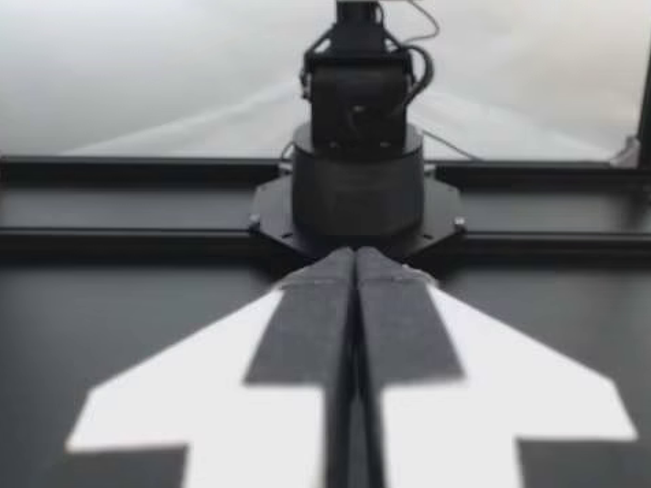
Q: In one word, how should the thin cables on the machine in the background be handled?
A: Gently
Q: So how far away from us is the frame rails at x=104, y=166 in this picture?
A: 932 mm
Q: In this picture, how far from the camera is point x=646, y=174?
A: 902 mm
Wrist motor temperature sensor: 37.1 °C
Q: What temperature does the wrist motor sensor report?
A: The wrist motor sensor reports a temperature of 37.1 °C.
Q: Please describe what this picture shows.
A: The picture shows a closed two-fingered gripper with white and dark grey parts pointing towards the base of a black robotic arm, with dark horizontal rails and a pale backdrop behind it.
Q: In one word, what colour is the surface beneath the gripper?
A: Black
